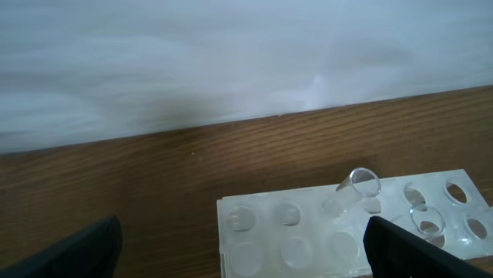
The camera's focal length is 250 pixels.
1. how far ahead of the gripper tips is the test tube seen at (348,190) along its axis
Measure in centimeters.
6.3
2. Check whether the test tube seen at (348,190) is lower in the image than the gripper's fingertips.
no
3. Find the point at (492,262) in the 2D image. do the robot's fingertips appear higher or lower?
higher
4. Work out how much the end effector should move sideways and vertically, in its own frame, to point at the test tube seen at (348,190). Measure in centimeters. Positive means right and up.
(6.9, -2.8)
